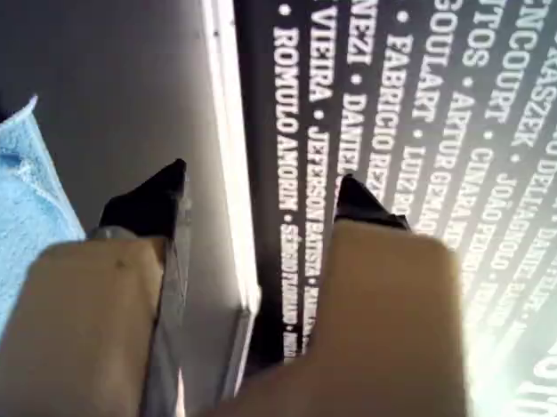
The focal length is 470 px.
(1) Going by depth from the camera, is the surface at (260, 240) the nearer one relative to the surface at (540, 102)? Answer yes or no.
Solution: No.
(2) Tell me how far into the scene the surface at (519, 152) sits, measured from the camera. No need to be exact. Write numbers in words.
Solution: Sixty-two centimetres.
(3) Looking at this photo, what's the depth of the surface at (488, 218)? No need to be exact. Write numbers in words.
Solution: Seventy-one centimetres.
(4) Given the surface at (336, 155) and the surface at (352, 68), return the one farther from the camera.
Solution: The surface at (336, 155).
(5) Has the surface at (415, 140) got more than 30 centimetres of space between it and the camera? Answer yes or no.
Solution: Yes.
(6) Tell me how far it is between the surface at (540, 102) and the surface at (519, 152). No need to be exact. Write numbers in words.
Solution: Seven centimetres.
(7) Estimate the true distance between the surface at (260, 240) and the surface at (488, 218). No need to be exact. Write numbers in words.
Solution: Thirty-seven centimetres.
